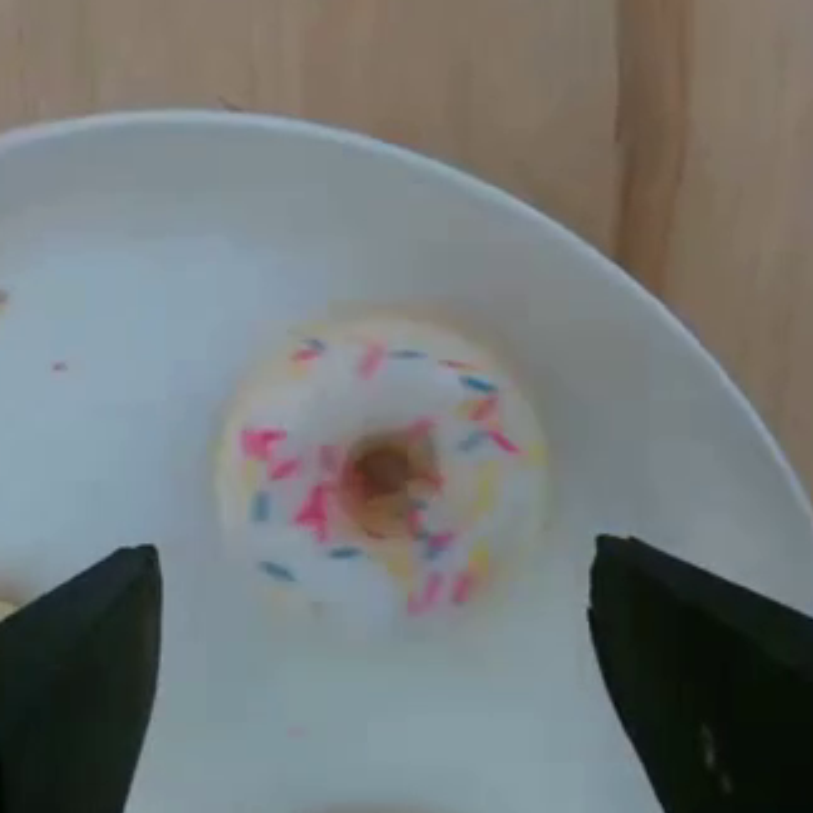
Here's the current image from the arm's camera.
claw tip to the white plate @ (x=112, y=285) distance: 5.9 centimeters
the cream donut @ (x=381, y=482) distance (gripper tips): 2.2 centimeters
